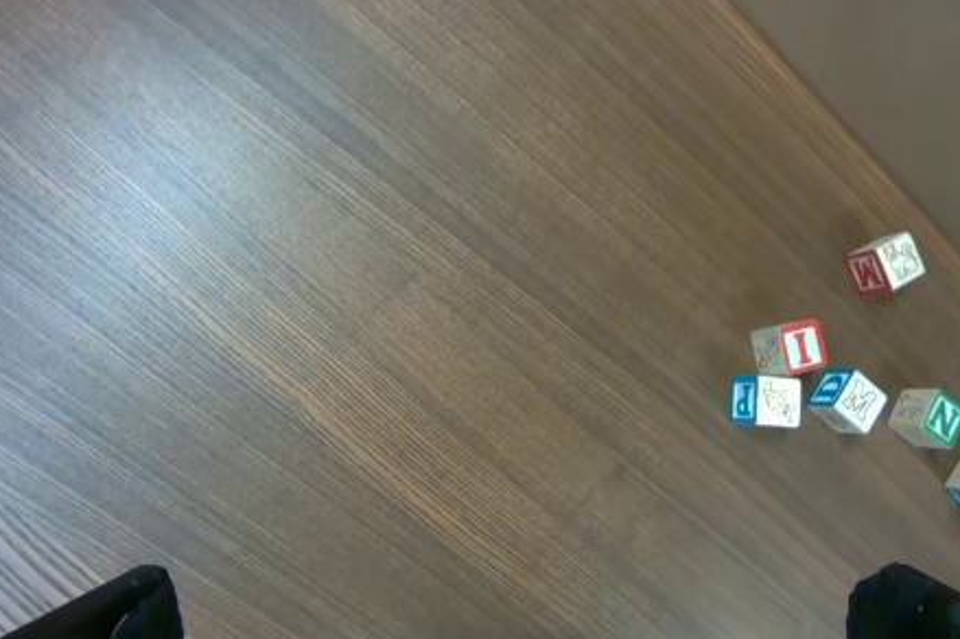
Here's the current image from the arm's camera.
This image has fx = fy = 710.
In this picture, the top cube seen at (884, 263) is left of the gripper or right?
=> Right.
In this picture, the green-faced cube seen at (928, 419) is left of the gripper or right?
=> Right.
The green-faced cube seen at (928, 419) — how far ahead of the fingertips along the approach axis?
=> 12.8 inches.
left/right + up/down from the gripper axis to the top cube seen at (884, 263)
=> 9.0 inches right / 3.1 inches down.
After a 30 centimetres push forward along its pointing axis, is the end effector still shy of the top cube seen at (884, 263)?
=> Yes.
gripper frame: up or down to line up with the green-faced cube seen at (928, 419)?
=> Down.
